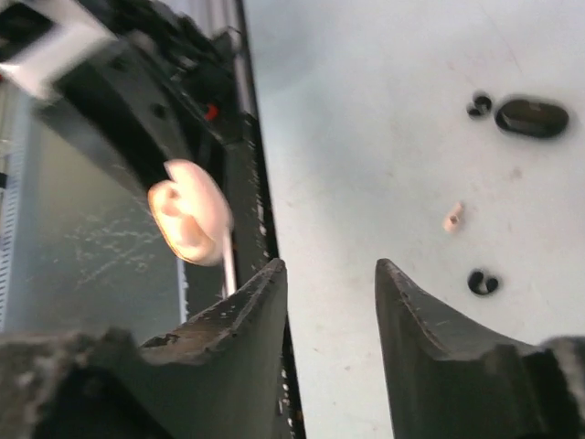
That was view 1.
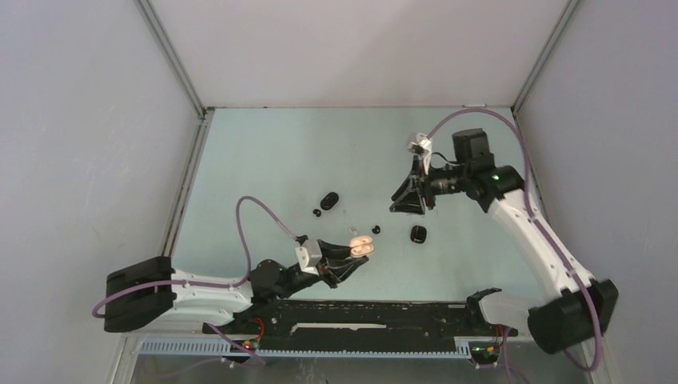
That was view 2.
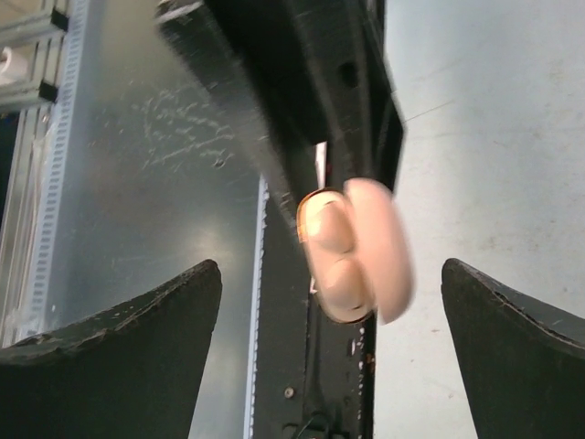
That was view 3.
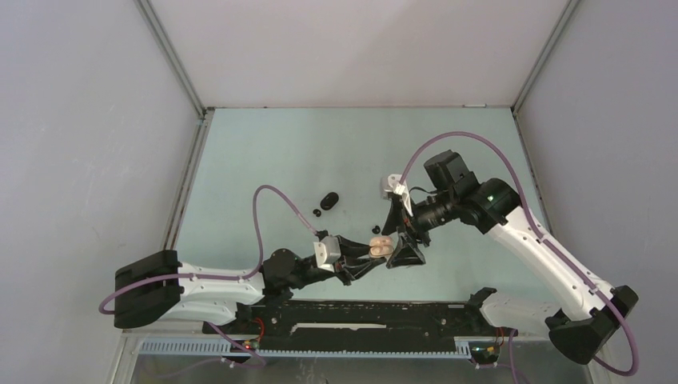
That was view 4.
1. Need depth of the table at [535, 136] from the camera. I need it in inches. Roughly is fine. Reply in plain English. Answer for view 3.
The range from the camera to the table at [535, 136] is 14 inches.
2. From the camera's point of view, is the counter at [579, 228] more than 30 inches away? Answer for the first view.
No.
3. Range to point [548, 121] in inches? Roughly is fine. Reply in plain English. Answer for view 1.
Relative to the camera, point [548, 121] sits at a depth of 14 inches.
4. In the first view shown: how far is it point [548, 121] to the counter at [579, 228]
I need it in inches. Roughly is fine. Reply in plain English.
The segment joining point [548, 121] and the counter at [579, 228] has a length of 4 inches.
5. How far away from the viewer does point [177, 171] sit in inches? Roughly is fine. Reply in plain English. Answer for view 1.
Judging by eye, point [177, 171] is 9 inches from the camera.
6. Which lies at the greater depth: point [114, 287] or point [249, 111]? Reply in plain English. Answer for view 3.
Between point [114, 287] and point [249, 111], the object deeper in the scene is point [114, 287].
